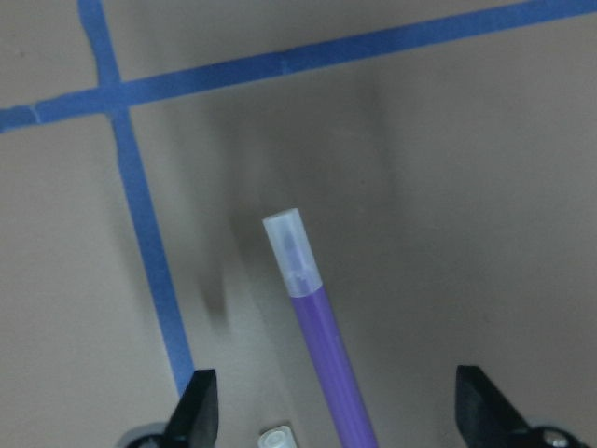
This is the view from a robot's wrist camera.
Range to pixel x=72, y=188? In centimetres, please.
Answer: Around 17.8 cm.
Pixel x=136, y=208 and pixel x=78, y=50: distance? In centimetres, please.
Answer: The distance is about 6.6 cm.
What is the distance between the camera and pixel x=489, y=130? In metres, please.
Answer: About 0.190 m.
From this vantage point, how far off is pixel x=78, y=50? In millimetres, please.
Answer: I'd say 171 mm.
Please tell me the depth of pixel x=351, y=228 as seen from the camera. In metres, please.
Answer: Pixel x=351, y=228 sits about 0.190 m away.
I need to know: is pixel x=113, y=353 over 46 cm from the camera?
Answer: no
